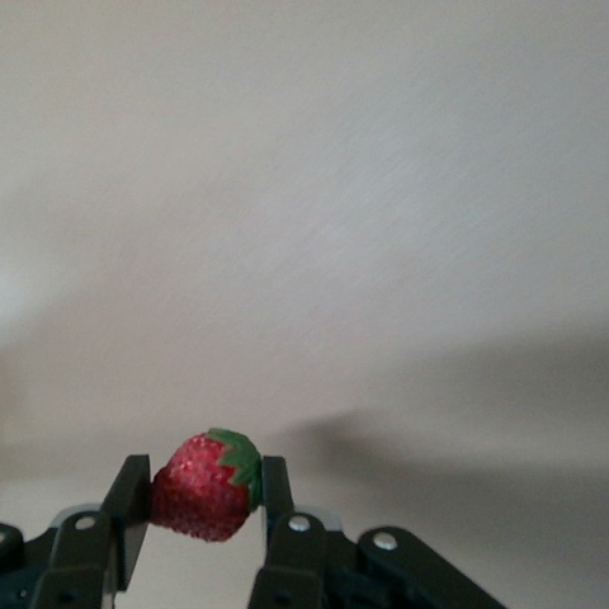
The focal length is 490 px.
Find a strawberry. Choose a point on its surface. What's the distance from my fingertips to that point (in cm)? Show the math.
Where the fingertips would meet: at (208, 485), depth ≈ 16.4 cm
Strawberry: at (207, 489), depth ≈ 14.1 cm
Ahead = object depth − fingertip depth = 14.1 − 16.4 = -2.3 cm
Right of the fingertips ≈ 0.1 cm
Down from the fingertips ≈ -0.7 cm
Total distance = √(ahead² + right² + down²) = √((-2.3)² + 0.1² + (-0.7)²) = 2.4 cm
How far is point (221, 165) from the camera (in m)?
0.232
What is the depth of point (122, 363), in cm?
26.7
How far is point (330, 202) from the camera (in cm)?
20.9
